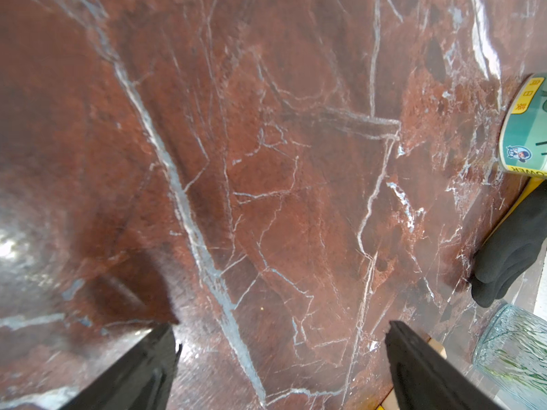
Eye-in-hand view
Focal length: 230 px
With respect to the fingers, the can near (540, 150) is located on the right.
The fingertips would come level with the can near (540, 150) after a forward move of 11.8 cm.
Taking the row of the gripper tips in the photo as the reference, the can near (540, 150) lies above it.
